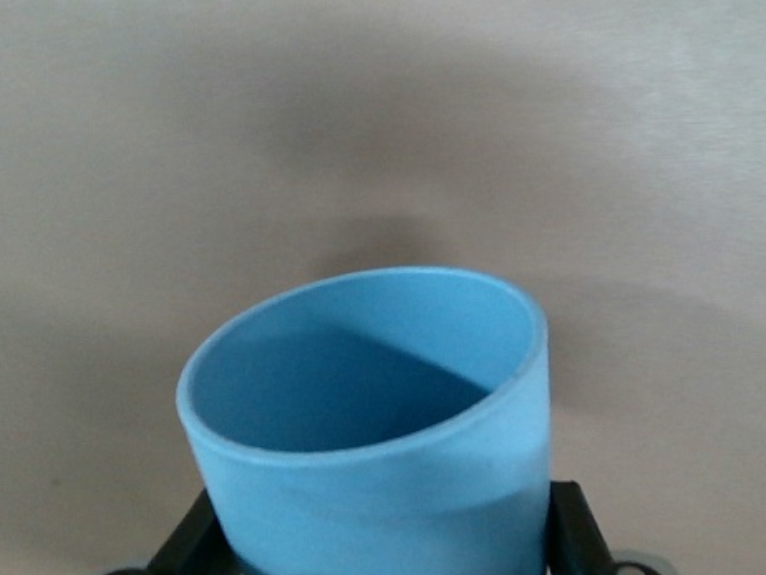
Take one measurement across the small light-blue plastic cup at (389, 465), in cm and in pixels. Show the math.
Actual size ~ 6.6 cm
Opposite edges: (199, 465), (547, 465)
Size in the image = 547 - 199 = 348 px
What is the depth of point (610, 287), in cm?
21.2
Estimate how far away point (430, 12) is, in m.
0.199
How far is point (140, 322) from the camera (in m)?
0.244
